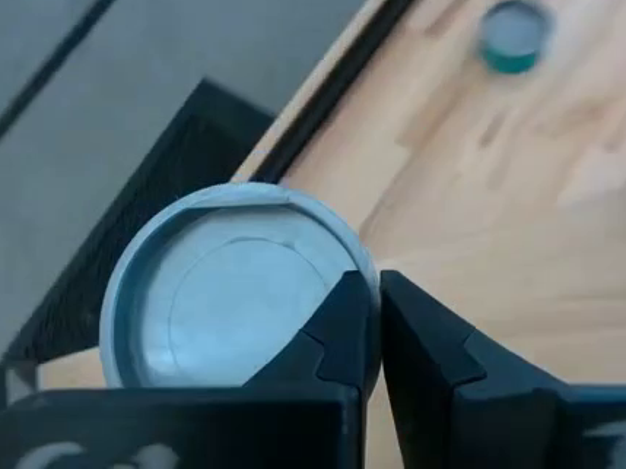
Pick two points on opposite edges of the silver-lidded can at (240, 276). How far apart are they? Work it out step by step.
Actual size ≈ 6.5 cm
Opposite edges: (99, 346), (347, 225)
Size in the image = sqrt((347 - 99)^2 + (346 - 225)^2) = 276 px
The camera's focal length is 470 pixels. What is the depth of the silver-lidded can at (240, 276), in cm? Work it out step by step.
Depth = focal length * actual size / size in the image = 470 * 6.5 / 276 = 11.1 cm
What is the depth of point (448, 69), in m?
0.478
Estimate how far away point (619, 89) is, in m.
0.437
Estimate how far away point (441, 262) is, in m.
0.283
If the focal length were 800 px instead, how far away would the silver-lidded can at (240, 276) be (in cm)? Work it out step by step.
Depth = focal length * actual size / size in the image = 800 * 6.5 / 276 = 18.8 cm
